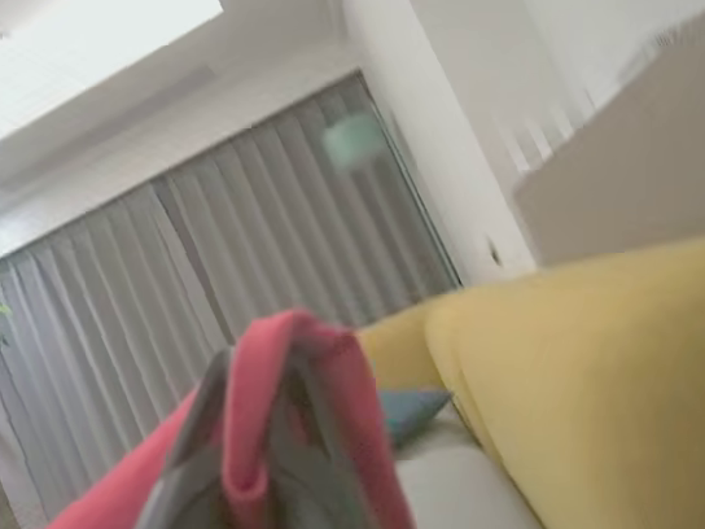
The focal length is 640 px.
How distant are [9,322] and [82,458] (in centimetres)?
103.8

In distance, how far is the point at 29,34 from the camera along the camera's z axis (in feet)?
8.723

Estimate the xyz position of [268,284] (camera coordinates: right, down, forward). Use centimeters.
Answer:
(-51.6, 12.2, 389.8)

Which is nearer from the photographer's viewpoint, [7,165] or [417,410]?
[417,410]

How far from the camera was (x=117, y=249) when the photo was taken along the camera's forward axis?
397.3 cm

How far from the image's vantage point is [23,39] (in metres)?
2.673

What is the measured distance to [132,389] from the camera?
3889 mm

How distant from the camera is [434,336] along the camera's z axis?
89.49 inches

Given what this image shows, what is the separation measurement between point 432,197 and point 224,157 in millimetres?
1404

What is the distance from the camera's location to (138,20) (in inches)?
114.98

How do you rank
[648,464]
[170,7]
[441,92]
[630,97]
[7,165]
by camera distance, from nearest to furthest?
1. [648,464]
2. [630,97]
3. [441,92]
4. [170,7]
5. [7,165]

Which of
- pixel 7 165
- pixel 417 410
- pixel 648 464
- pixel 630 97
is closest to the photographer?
pixel 648 464

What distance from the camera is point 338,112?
3952 millimetres

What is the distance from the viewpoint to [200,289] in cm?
391.7

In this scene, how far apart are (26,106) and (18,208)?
109.9cm

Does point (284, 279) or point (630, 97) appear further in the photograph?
point (284, 279)

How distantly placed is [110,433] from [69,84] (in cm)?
214.3

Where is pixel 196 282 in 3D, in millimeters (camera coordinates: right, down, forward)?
(-979, 106, 3920)

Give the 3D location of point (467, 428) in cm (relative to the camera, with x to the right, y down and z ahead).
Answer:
(32.1, 46.8, 185.7)

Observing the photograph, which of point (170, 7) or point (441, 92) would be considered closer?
point (441, 92)

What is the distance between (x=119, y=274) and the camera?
3.958 metres

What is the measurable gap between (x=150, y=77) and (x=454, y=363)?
8.323 ft

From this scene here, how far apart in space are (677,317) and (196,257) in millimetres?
3615
